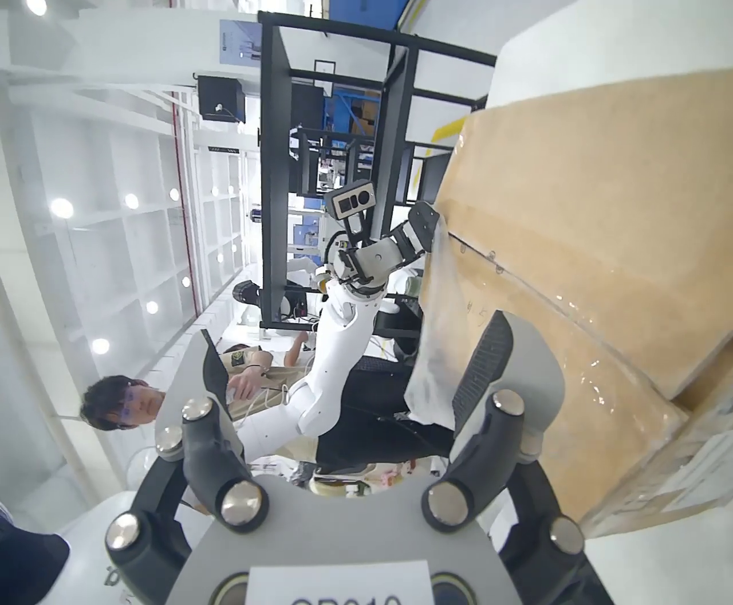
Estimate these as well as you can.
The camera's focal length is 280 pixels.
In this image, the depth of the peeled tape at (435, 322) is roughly 0.339 metres.
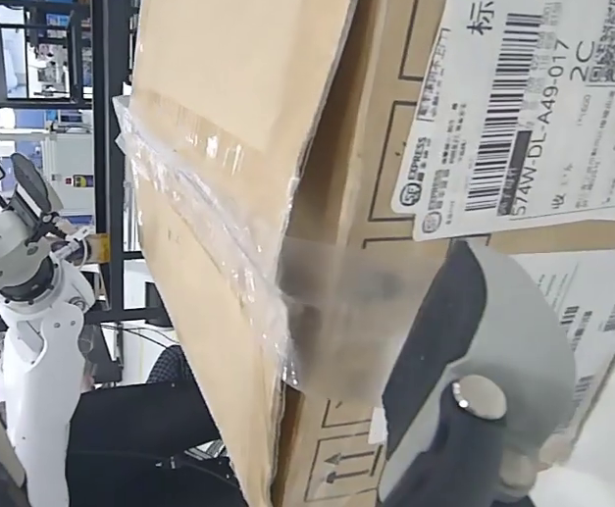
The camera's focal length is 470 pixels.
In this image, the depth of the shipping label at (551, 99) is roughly 0.150 metres.
